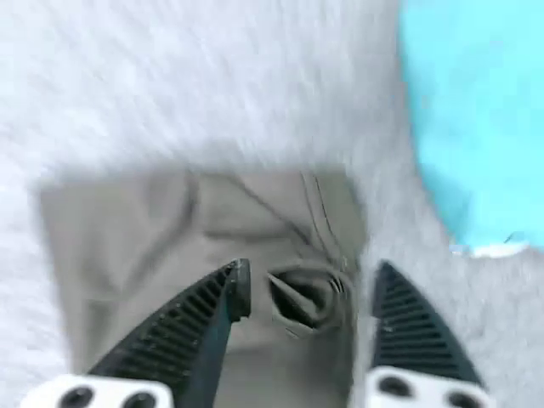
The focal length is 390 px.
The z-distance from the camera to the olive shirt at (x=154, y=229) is 234 mm.
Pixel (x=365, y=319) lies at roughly 255 mm from the camera.
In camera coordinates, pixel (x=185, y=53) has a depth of 223 mm.
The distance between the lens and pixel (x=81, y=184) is 227 mm.
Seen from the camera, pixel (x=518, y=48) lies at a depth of 207 mm.
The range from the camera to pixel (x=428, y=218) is 254 mm.
